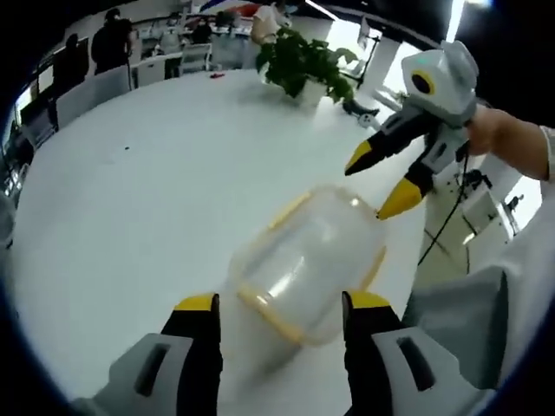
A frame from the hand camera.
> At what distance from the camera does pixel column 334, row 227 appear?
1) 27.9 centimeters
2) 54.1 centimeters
1
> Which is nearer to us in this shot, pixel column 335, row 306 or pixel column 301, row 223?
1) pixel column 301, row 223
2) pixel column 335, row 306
2
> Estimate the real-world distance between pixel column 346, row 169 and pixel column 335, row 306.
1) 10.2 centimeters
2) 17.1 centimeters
2
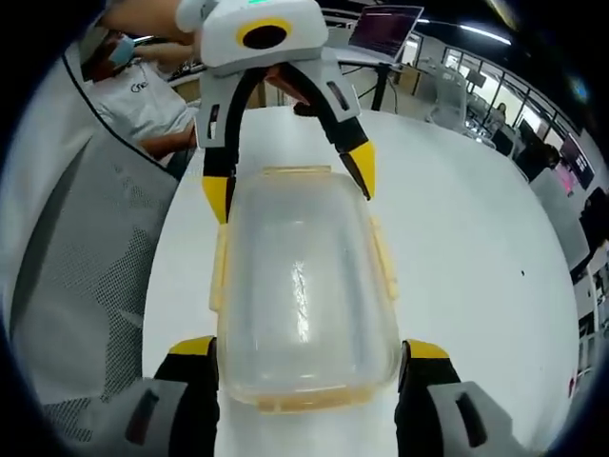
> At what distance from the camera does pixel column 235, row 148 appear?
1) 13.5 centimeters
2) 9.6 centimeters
1
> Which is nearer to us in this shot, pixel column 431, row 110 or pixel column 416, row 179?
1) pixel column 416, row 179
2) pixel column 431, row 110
1
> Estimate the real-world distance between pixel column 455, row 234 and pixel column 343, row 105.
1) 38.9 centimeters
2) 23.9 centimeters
2
